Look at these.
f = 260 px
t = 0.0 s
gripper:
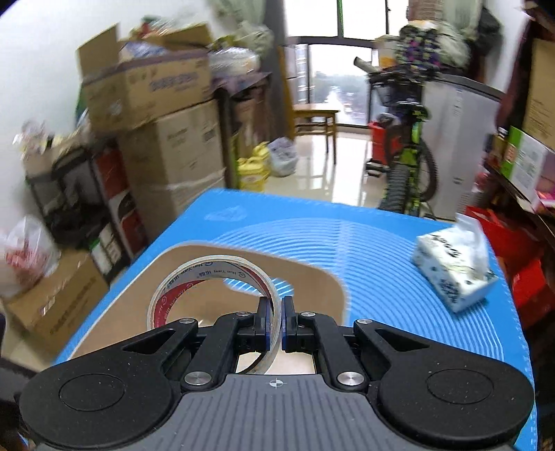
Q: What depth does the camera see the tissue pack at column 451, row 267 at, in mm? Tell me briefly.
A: Roughly 320 millimeters.
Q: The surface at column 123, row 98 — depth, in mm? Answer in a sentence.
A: It's 604 millimeters away.
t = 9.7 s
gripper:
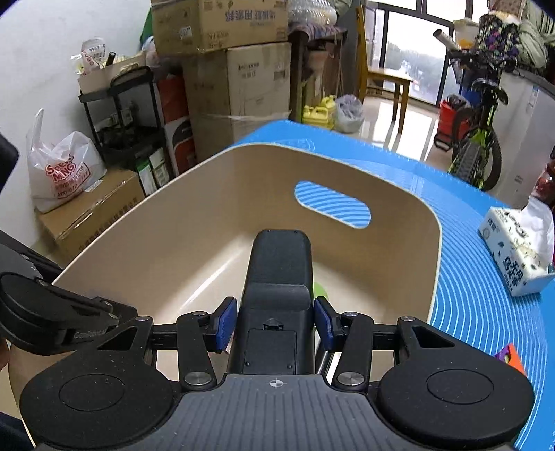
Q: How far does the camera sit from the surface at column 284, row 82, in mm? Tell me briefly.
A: Maybe 985 millimeters.
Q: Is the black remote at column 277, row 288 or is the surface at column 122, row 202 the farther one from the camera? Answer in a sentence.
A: The surface at column 122, row 202 lies farther out.
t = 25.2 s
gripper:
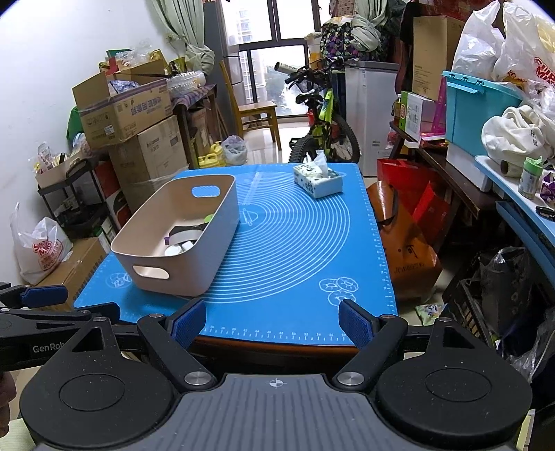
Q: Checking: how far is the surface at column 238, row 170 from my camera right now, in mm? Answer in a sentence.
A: The surface at column 238, row 170 sits about 915 millimeters away.
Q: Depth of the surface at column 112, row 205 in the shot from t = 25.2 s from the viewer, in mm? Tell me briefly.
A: 1266 millimeters from the camera.
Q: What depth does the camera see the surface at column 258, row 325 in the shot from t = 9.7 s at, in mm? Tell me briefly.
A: Approximately 113 millimeters.
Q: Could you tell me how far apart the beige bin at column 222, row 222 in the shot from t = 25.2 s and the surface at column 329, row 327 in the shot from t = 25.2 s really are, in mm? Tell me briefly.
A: Estimated: 285 millimeters.
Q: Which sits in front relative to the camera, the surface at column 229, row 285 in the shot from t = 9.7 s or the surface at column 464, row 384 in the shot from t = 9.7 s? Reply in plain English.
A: Looks like the surface at column 464, row 384 in the shot from t = 9.7 s.
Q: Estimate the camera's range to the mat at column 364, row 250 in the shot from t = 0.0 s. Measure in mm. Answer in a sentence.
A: It's roughly 439 millimeters from the lens.
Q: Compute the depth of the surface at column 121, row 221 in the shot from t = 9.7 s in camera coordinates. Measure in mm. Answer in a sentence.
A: The depth is 168 millimeters.
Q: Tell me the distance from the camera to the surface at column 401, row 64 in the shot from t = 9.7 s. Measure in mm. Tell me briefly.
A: Approximately 2135 millimeters.
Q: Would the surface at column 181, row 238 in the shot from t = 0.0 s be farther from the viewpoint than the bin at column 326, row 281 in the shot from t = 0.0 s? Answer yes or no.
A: yes
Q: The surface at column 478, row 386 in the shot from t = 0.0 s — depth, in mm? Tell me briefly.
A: Depth: 43 millimeters.
